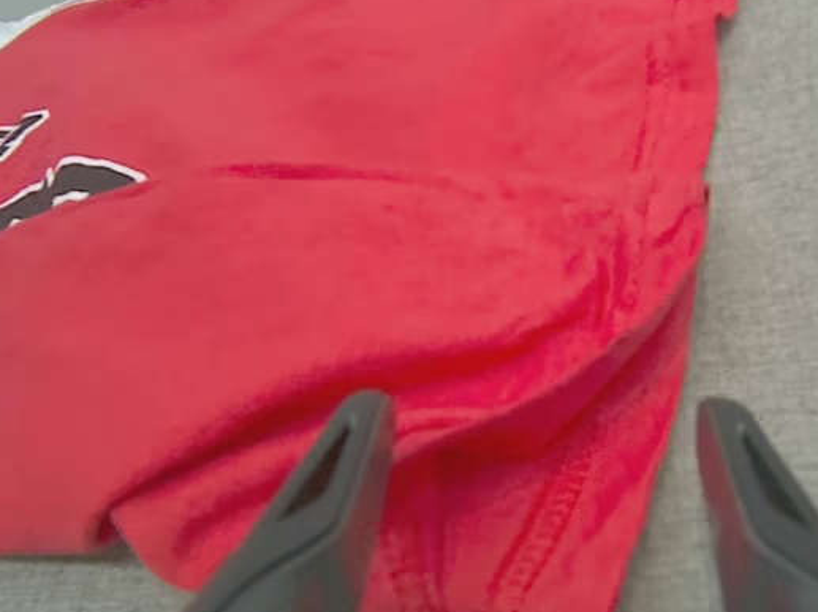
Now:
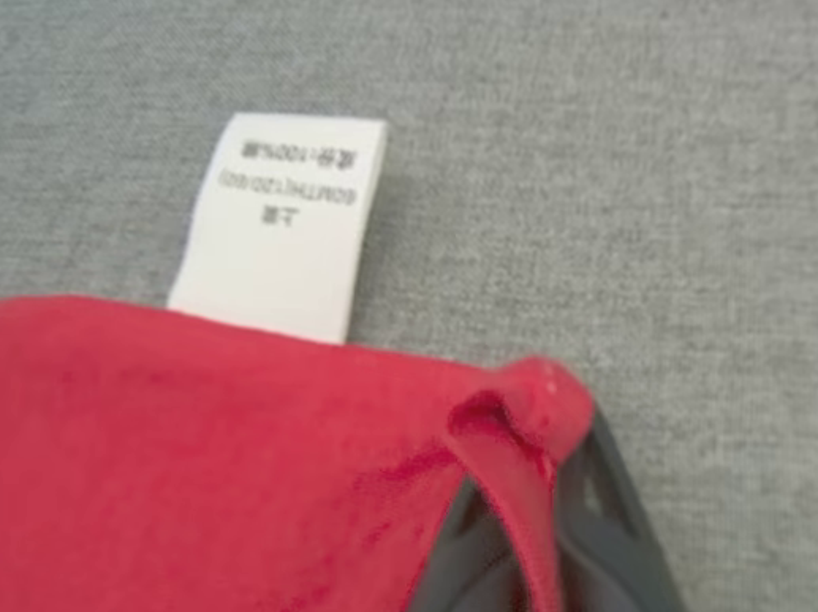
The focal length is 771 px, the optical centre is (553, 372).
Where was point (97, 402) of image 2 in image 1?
[315, 135]
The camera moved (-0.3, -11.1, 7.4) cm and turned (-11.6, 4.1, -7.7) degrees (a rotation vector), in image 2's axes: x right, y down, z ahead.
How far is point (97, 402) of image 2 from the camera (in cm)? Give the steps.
Same point in image 1: (315, 135)
Lens distortion: small
Without the rotation = (315, 135) rotated by (11.6, -4.1, 7.7) degrees = (277, -97)
Disparity in y = -97 - 402 = -499 px
Pixels from centre = -97 - 372 = -469 px
Depth = (focal length · move down - pixels from centre · move ahead) / disparity = (771 · (-11.1) - (-469) · 7.4) / (-499) = (-8558.1 - (-3470.6)) / (-499) = -5087.5 / (-499) = 10.2 cm
